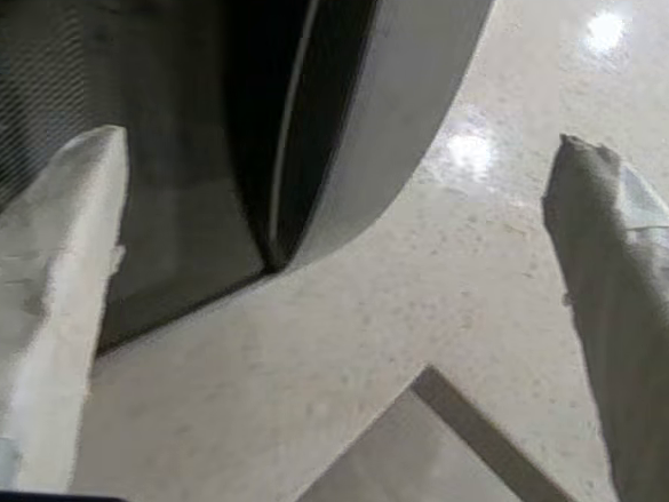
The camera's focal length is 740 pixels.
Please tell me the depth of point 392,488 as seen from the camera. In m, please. 0.277 metres.
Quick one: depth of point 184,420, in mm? 263 millimetres.
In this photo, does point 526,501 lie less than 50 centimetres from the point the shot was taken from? Yes.
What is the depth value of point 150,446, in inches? 10.1 inches.
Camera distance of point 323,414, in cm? 27.6 centimetres.
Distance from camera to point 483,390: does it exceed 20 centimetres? Yes.
